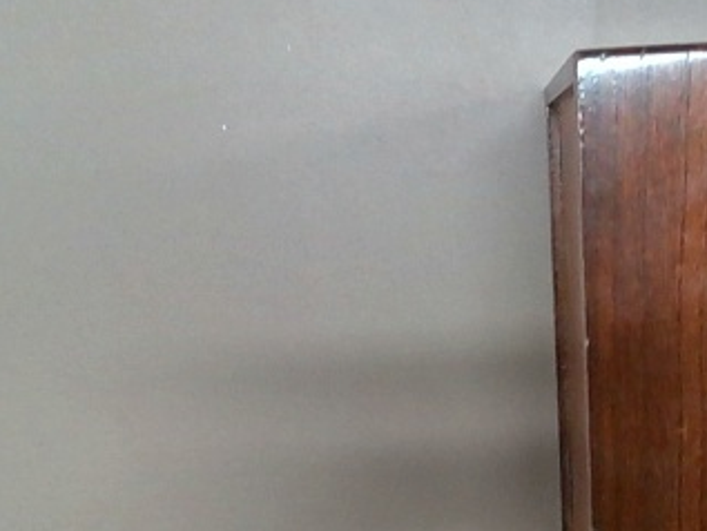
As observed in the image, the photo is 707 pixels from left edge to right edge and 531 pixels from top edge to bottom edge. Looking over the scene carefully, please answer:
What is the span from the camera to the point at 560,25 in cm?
51.9

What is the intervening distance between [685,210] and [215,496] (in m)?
0.389

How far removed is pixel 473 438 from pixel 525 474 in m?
0.042

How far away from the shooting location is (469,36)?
0.529m

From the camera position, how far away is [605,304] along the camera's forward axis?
0.332m

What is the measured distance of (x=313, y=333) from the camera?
1.857ft

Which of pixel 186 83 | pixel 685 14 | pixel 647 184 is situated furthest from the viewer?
pixel 186 83

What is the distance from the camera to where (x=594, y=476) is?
341 mm

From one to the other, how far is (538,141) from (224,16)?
209 millimetres

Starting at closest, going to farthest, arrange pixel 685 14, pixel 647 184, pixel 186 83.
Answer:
1. pixel 647 184
2. pixel 685 14
3. pixel 186 83

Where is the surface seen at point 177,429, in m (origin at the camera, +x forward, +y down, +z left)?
(0.588, 0.109, 0.116)

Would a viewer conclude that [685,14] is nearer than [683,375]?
No

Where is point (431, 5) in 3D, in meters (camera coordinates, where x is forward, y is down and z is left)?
(0.530, -0.158, -0.048)

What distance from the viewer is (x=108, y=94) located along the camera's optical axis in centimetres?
56.7

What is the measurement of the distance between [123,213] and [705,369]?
0.384 m

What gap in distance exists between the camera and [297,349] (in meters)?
0.569

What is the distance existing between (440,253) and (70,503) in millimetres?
306

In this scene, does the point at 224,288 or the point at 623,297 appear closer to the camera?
the point at 623,297

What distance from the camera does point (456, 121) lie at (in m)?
0.536

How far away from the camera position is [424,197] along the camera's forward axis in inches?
21.43

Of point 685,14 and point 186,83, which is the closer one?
point 685,14

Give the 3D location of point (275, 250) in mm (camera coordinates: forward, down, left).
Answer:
(563, -9, 49)

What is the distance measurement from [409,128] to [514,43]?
3.24 inches
